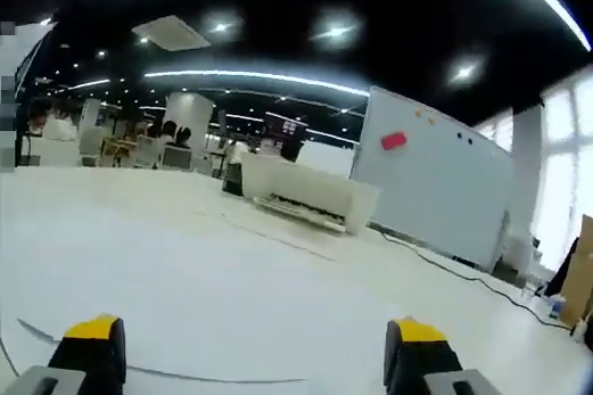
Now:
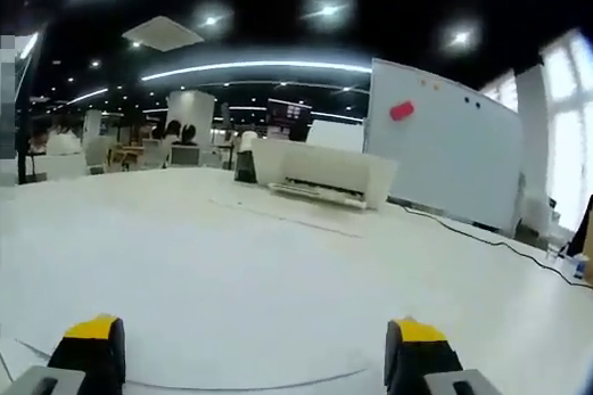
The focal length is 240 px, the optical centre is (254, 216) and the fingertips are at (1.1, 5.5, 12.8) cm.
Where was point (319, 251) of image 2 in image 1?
[293, 269]
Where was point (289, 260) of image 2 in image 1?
[264, 274]
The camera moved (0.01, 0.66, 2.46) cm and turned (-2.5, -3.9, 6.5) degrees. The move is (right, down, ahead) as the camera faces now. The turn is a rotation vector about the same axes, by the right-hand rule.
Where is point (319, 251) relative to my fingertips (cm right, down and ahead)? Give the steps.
Same point in image 1: (293, 269)
Lens distortion: small
Corrected for the turn = (293, 269) rotated by (2.5, 3.9, -6.5) degrees = (315, 253)
Parallax in x = 315 - 319 = -4 px, too small to triangulate
Estimated depth ≈ 28.0 cm
Right of the camera ≈ 7.8 cm
Down from the camera ≈ 4.2 cm
From the fingertips = (right, down, depth) - fingertips = (7.8, 4.2, 28.0) - (1.1, 5.5, 12.8) = (6.7, -1.3, 15.2) cm
Between the fingers? no
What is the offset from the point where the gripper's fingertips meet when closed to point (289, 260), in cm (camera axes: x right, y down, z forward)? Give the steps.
Same point in image 1: (264, 274)
Lens distortion: small
Corrected for the turn = (264, 274) rotated by (2.5, 3.9, -6.5) degrees = (286, 261)
Parallax in x = 286 - 289 = -3 px, too small to triangulate
Estimated depth ≈ 24.5 cm
Right of the camera = (x - centre x) * depth / focal length = (289 - 254) * 24.5 / 240 = 3.6 cm
Down from the camera = (y - centre y) * depth / focal length = (260 - 216) * 24.5 / 240 = 4.5 cm
From the fingertips = (right, down, depth) - fingertips = (3.6, 4.5, 24.5) - (1.1, 5.5, 12.8) = (2.5, -1.0, 11.7) cm
Between the fingers? no
